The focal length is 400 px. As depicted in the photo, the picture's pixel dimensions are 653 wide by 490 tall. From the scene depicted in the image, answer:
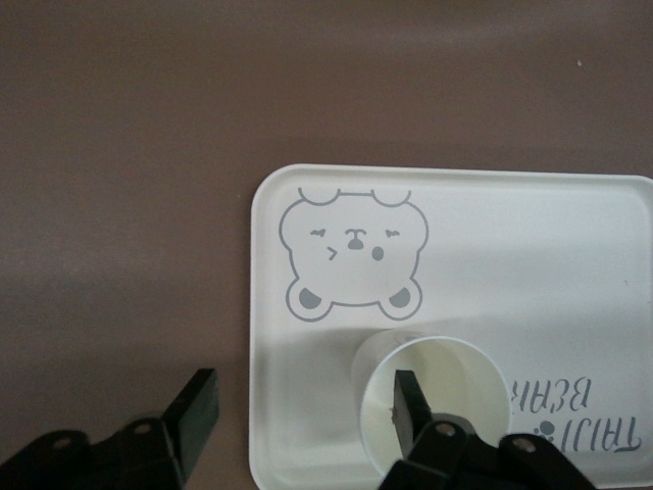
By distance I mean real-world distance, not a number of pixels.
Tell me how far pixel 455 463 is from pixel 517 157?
0.833 feet

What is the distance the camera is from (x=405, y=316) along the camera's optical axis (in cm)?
27.5

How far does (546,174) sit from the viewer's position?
28.0 centimetres

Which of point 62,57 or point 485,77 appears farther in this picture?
point 485,77

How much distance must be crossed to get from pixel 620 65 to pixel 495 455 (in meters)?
0.336

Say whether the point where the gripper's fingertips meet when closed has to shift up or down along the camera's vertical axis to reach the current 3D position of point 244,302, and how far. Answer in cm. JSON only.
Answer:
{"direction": "up", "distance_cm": 2.7}

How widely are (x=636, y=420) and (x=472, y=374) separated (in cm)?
14.8

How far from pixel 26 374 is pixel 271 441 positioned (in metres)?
0.161

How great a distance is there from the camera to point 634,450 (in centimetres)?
29.0

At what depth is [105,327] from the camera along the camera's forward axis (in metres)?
0.254

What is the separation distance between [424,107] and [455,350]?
0.564ft

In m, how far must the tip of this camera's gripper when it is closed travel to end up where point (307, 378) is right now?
0.104

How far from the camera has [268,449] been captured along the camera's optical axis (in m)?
0.257

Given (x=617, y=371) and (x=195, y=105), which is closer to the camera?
(x=195, y=105)

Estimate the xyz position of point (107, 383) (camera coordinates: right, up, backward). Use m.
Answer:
(-0.143, -0.086, -0.253)

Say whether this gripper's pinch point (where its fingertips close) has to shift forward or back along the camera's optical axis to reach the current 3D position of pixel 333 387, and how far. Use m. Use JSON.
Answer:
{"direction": "forward", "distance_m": 0.103}

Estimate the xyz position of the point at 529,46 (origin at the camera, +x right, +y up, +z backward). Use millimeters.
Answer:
(151, 154, -298)

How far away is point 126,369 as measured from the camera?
25.5 cm

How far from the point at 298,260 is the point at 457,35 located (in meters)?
0.205

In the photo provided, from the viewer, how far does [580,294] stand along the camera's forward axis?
290mm

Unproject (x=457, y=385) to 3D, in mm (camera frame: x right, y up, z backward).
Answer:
(85, -91, -263)

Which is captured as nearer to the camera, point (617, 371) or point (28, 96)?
point (28, 96)

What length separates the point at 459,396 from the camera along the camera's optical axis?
26.1 cm

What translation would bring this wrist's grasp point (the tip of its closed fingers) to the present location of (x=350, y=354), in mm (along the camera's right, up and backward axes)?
(24, -9, -105)

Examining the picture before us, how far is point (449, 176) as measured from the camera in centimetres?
27.5
